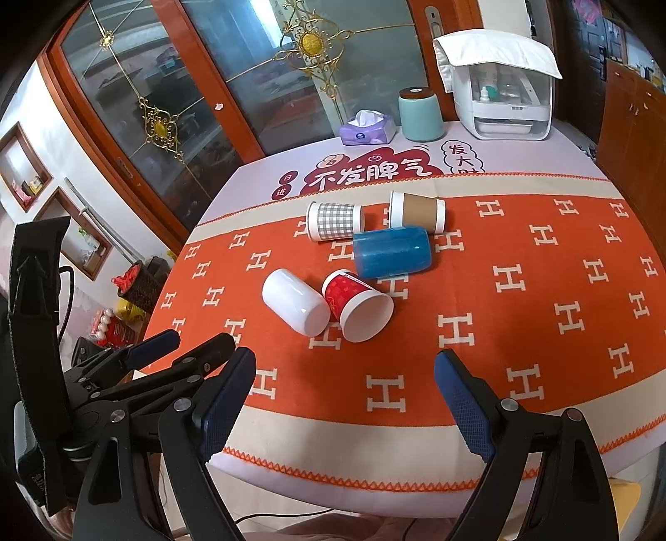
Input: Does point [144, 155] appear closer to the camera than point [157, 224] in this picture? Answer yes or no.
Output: yes
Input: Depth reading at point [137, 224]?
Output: 45.0 inches
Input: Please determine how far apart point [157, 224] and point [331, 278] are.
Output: 52.5 inches
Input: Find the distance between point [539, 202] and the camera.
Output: 14.3 inches
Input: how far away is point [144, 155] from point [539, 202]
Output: 58.2 inches
